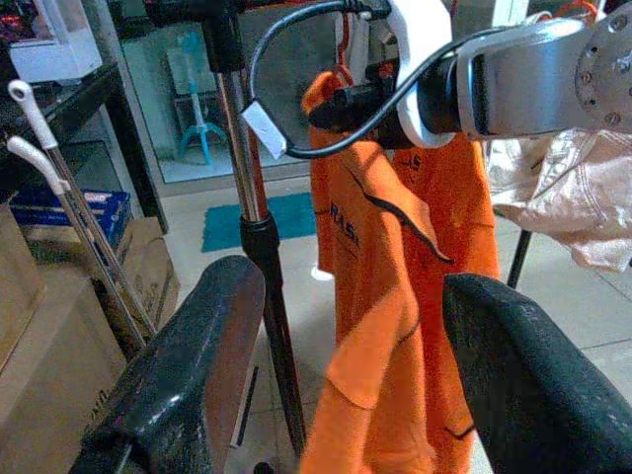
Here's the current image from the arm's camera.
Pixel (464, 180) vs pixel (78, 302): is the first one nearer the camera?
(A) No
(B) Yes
B
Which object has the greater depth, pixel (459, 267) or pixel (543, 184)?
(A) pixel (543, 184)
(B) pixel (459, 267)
A
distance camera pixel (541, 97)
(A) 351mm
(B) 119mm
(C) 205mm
C
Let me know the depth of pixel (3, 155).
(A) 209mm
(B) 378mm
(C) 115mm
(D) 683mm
D
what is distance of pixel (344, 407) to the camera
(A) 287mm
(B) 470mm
A
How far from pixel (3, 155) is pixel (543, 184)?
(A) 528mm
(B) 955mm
B
